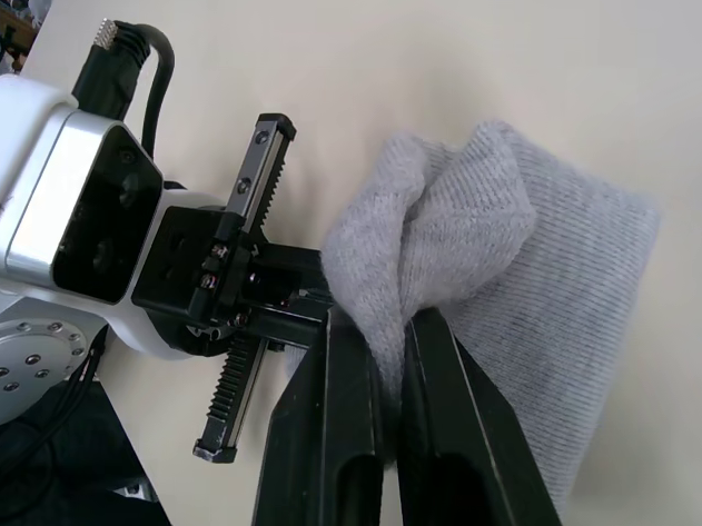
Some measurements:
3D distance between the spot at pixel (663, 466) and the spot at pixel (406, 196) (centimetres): 9.5
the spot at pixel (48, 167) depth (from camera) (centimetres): 9.6
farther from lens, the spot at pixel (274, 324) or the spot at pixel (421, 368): spot at pixel (274, 324)
